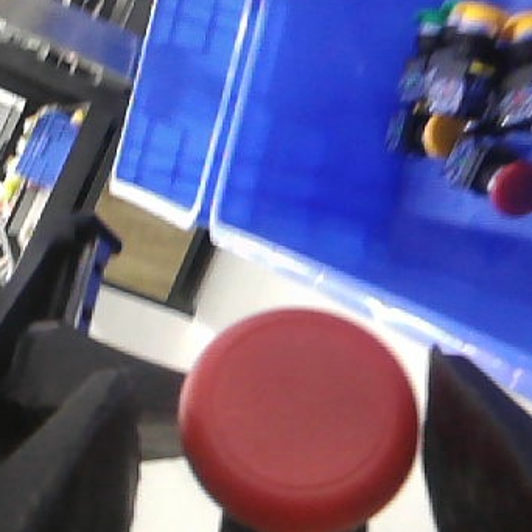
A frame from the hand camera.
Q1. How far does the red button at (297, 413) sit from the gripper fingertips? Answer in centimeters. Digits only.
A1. 0.9

